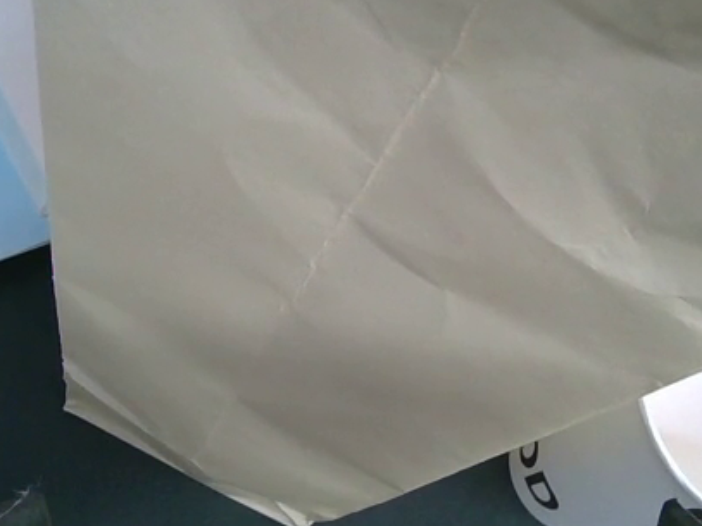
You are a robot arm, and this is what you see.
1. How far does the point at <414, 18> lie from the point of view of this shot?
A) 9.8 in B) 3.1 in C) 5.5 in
B
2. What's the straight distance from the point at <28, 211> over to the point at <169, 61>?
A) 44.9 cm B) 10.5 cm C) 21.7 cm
C
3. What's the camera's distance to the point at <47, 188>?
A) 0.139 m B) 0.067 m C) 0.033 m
A
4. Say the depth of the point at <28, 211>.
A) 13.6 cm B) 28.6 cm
B
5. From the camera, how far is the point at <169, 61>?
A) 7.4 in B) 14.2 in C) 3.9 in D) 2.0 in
C
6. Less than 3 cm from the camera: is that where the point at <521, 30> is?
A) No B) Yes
A
